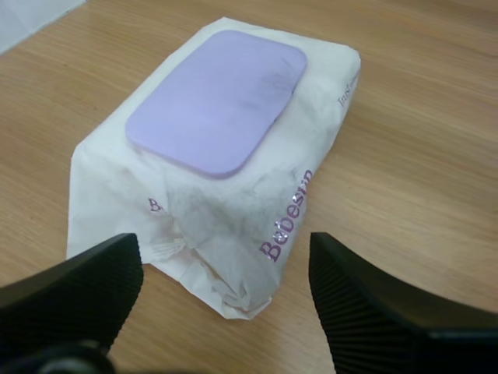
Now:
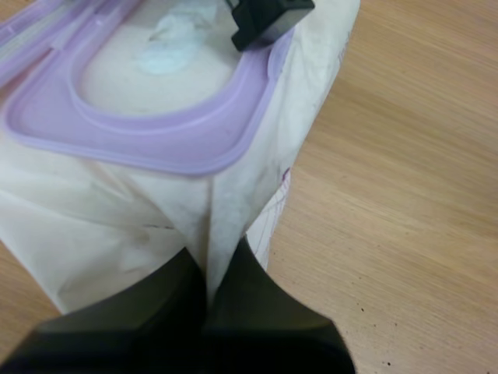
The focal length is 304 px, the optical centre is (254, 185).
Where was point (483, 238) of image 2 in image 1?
[476, 239]
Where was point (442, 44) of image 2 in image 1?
[449, 79]
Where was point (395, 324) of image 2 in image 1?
hidden
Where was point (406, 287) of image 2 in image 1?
[398, 273]
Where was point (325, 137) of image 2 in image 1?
[336, 157]
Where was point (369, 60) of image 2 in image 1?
[379, 97]
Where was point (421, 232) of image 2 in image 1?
[415, 231]
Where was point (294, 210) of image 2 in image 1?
[307, 211]
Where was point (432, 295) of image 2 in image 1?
[422, 281]
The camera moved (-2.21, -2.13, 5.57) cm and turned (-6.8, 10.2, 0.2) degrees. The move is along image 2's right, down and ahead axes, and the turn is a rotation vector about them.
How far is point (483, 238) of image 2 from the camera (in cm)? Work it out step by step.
Match in image 1: (476, 239)
Lens distortion: small
Without the rotation = (476, 239) rotated by (6.8, -10.2, -0.2) degrees = (400, 198)
Shift in x = 400 - 483 = -83 px
Pixels from centre = 400 - 254 = 146 px
Depth = (focal length * move right - pixels from centre * move ahead) / shift = (304 * (-2.21) - 146 * 5.57) / (-83) = (-671.84 - 813.22) / (-83) = -1485.06 / (-83) = 17.9 cm
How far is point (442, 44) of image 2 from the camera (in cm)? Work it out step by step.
Match in image 1: (449, 79)
Lens distortion: small
Without the rotation = (449, 79) rotated by (6.8, -10.2, -0.2) degrees = (386, 48)
Shift in x = 386 - 442 = -56 px
Pixels from centre = 386 - 254 = 132 px
Depth = (focal length * move right - pixels from centre * move ahead) / shift = (304 * (-2.21) - 132 * 5.57) / (-56) = (-671.84 - 735.24) / (-56) = -1407.08 / (-56) = 25.1 cm
